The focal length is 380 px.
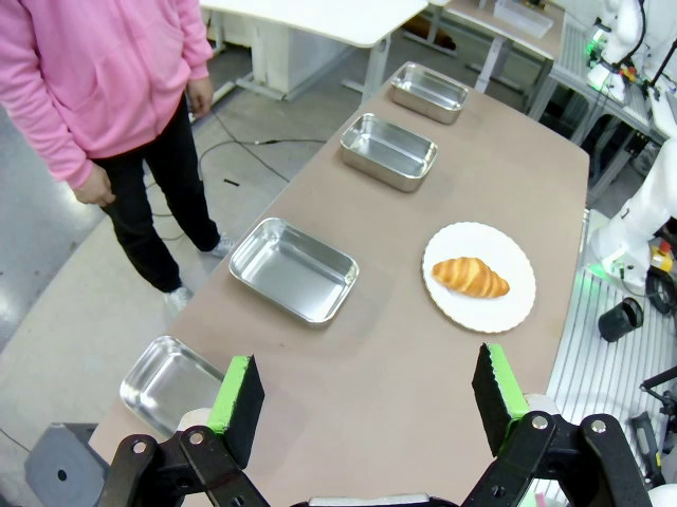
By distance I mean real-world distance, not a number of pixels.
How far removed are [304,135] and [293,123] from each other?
123mm

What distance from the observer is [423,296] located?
2.111ft

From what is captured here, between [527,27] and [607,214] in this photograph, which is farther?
[607,214]

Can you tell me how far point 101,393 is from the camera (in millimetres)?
1303

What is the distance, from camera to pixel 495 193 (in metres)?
0.782

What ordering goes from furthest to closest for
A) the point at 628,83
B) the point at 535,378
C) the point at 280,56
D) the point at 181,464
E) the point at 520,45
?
the point at 520,45
the point at 280,56
the point at 628,83
the point at 535,378
the point at 181,464

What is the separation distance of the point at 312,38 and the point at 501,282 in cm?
194.0

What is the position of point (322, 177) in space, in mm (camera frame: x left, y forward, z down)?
(33, 752, -162)

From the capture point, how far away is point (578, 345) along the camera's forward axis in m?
0.780

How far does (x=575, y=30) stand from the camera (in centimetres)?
170.2

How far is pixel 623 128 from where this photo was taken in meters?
1.966

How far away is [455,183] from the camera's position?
0.784 meters

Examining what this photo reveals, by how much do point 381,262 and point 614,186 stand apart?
96.18 inches

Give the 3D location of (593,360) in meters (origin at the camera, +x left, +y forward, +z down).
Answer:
(-0.617, 0.763, 0.246)

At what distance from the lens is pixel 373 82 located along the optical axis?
1.416 metres

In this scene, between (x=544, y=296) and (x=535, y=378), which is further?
(x=544, y=296)

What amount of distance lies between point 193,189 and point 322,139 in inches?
39.34

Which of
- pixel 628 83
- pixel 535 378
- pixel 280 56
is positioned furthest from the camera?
pixel 280 56

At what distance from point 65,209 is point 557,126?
3150mm

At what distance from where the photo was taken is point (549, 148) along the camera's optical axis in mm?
897

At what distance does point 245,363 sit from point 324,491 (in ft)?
1.474

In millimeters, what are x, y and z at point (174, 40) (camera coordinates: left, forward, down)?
(372, 713, -494)

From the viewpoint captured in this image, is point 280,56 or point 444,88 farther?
point 280,56
